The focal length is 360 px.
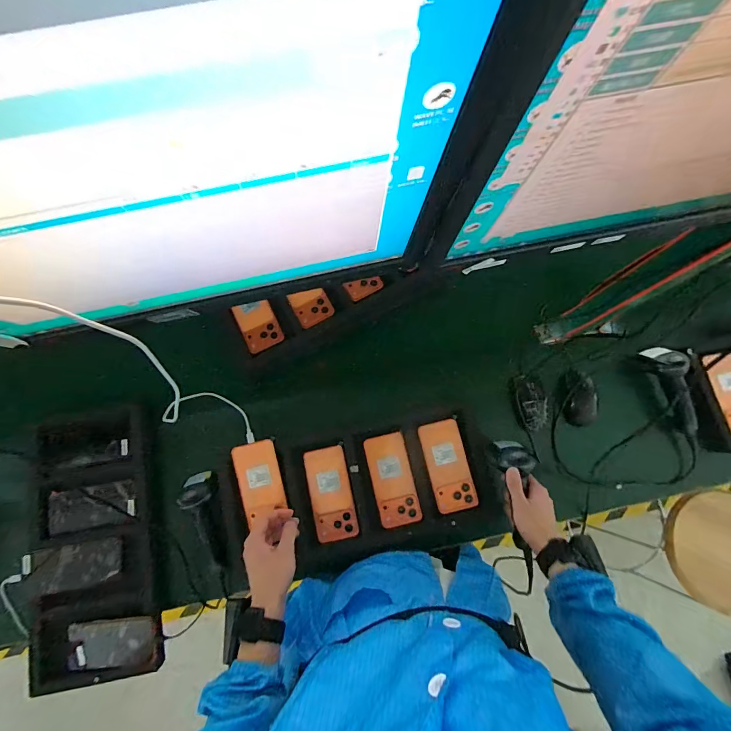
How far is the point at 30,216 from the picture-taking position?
16.4cm

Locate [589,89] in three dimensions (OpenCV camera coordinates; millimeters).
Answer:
(100, -123, 160)

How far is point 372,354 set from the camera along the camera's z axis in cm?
73.7

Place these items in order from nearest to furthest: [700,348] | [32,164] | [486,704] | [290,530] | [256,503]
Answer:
[32,164]
[486,704]
[290,530]
[256,503]
[700,348]

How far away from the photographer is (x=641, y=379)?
2.410ft

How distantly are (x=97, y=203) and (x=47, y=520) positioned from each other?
80.2 cm

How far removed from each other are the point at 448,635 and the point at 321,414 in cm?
42.9

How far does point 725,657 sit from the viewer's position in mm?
1277

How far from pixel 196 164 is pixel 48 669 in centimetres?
90.7

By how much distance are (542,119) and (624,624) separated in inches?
19.48

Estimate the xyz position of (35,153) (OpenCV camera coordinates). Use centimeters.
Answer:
(-12.3, -7.9, 13.4)

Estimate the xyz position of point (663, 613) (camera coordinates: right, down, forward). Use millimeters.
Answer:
(1006, 837, 1211)

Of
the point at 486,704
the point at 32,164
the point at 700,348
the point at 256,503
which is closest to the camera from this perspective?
the point at 32,164

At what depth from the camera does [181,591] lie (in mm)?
680

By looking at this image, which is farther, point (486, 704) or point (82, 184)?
point (486, 704)

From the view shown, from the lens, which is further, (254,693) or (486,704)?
(254,693)

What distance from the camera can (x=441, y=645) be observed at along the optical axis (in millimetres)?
364

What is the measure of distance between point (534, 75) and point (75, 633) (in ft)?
3.20

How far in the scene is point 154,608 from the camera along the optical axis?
67.9 cm

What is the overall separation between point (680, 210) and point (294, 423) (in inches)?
24.74

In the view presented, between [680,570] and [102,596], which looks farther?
[680,570]

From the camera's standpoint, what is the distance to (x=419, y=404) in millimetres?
703

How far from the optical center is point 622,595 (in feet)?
4.25
